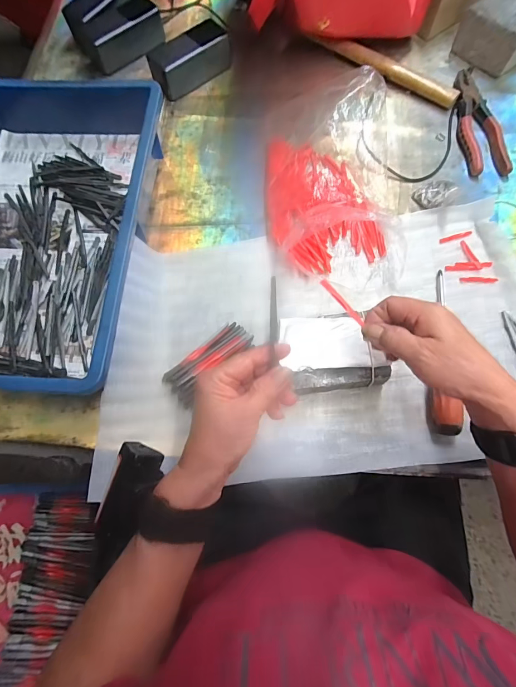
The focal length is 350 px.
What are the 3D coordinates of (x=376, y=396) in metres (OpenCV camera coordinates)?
(0.135, 0.060, 0.399)

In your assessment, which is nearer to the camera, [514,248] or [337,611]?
[337,611]

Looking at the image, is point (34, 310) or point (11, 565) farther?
point (11, 565)

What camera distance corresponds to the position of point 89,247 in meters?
0.470

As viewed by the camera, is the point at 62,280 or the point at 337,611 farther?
the point at 62,280

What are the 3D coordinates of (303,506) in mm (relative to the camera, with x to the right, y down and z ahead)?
(57, 202, 431)

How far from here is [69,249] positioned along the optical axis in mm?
472

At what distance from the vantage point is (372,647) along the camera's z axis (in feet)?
0.652

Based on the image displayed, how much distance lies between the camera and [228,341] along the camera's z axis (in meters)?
0.418

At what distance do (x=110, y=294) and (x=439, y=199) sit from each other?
0.437 metres

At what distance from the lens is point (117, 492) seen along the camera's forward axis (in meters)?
0.278

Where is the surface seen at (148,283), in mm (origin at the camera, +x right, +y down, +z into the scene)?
(-138, -76, 441)

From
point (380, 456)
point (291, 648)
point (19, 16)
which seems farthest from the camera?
point (19, 16)

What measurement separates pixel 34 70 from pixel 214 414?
70.4 cm

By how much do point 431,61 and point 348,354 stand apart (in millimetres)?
564

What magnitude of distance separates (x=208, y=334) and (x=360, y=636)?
31.8 cm

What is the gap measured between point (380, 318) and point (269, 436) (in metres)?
0.172

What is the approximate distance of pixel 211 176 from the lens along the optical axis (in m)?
0.518

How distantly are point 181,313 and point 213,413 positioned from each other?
21.0 cm

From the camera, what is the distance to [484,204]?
1.499 feet

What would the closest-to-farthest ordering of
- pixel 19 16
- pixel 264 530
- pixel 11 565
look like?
pixel 264 530
pixel 11 565
pixel 19 16

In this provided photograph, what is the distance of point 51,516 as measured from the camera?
528 millimetres

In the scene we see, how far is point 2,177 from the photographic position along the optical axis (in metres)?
0.514
